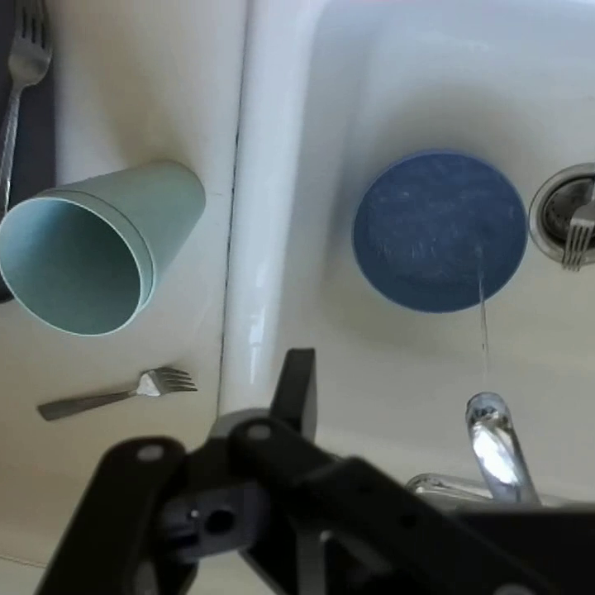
Question: If I poke the spout on its right side, will it slide toward the centre of the photo?
Answer: yes

Question: Which vertical line of a 3x3 composition grid lies closer to the spout: right or left?
Answer: right

